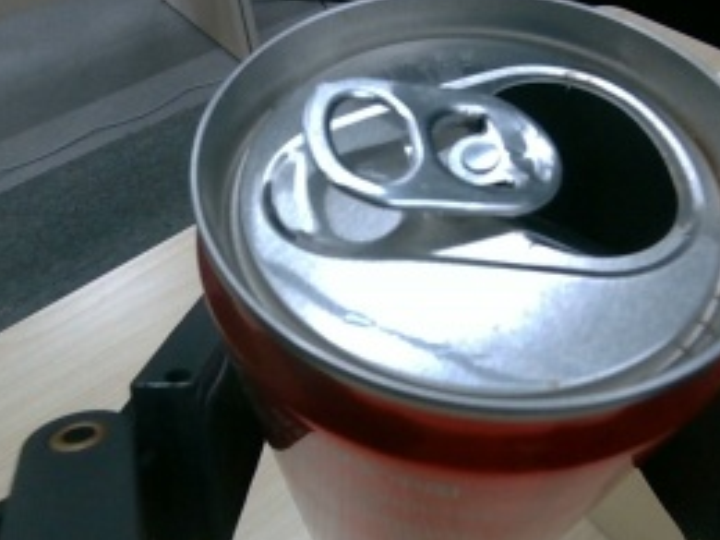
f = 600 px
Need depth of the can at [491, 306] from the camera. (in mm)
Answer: 63 millimetres
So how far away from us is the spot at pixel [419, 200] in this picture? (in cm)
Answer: 6.7 centimetres
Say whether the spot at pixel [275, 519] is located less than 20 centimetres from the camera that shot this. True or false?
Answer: false
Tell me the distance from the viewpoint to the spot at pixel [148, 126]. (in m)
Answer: 1.579 metres
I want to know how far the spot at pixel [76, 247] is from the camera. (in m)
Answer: 1.325 metres
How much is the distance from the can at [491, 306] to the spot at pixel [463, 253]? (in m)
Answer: 0.007 metres
